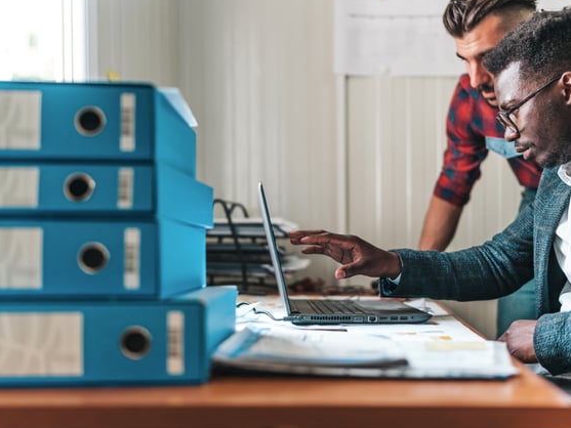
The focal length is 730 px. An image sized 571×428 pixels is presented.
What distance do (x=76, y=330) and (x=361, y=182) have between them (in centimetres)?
168

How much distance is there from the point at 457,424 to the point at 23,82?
522 millimetres

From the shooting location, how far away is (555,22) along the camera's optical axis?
128cm

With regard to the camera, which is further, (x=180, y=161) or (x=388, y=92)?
(x=388, y=92)

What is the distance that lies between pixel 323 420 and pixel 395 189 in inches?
67.9

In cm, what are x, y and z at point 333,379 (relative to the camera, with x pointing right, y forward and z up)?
(5, 71, -16)

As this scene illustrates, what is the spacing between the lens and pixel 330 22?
2.30 metres

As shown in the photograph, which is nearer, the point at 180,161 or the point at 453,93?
the point at 180,161

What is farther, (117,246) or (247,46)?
(247,46)

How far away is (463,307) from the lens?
2298 millimetres

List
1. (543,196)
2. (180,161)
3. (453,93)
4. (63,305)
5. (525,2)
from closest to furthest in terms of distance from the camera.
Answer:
(63,305), (180,161), (543,196), (525,2), (453,93)

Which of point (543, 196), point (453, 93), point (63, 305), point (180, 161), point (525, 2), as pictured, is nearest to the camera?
point (63, 305)

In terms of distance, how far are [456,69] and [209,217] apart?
1528 millimetres

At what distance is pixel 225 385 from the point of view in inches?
27.2

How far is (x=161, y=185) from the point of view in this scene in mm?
722

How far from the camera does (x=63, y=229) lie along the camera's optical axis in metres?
0.71

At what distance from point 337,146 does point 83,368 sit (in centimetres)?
168

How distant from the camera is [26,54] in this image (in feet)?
4.92

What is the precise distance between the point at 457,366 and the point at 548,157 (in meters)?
0.69

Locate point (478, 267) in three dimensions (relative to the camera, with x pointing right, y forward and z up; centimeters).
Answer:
(39, 147, -11)

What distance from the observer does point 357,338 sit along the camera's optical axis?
0.97m

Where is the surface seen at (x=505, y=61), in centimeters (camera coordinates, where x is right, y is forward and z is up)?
(41, 133, 28)

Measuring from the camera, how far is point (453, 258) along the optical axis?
1456 millimetres
